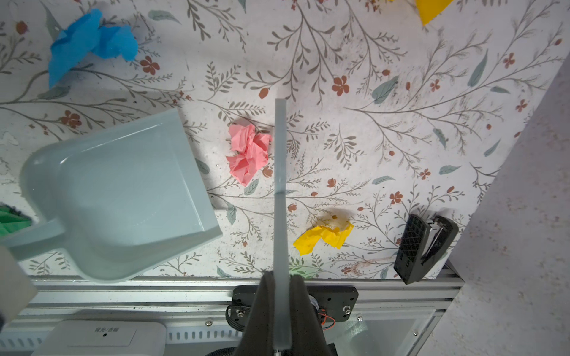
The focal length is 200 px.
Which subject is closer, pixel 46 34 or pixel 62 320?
pixel 46 34

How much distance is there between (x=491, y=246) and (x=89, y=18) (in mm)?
578

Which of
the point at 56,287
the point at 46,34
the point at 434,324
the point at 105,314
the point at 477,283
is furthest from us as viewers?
the point at 434,324

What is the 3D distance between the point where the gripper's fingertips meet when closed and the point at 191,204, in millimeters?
160

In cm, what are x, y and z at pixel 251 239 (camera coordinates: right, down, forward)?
(-4.2, 8.2, 26.3)

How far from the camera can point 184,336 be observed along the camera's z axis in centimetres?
31.2

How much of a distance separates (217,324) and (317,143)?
303 millimetres

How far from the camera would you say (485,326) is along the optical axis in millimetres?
331

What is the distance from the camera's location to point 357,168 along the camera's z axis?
246mm

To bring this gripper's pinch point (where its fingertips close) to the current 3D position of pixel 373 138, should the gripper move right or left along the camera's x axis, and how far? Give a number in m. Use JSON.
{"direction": "right", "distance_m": 0.107}

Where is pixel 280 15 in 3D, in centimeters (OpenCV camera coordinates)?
(-0.3, -13.1, 17.6)

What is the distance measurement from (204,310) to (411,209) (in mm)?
332

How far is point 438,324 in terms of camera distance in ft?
1.33

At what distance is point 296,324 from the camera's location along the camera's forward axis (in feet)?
0.21

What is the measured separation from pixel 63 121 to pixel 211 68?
144 mm

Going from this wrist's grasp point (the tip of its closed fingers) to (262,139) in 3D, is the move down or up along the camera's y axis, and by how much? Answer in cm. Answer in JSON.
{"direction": "up", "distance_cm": 8.4}

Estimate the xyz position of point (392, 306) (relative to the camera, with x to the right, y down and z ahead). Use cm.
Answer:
(20.0, 22.8, 36.3)

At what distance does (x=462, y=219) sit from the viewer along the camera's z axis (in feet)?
1.00

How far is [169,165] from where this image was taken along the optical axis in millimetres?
200

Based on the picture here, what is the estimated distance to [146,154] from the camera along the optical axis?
0.19m

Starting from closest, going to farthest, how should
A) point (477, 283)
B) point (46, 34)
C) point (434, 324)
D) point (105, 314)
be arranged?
point (46, 34), point (105, 314), point (477, 283), point (434, 324)

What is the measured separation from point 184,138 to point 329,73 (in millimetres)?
157

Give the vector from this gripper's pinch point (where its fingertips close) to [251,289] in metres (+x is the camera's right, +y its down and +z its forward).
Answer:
(-0.046, 0.112, 0.204)

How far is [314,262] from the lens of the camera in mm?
295

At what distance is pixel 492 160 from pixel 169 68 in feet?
1.32

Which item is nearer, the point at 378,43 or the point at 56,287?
the point at 378,43

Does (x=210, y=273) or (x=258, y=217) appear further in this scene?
(x=210, y=273)
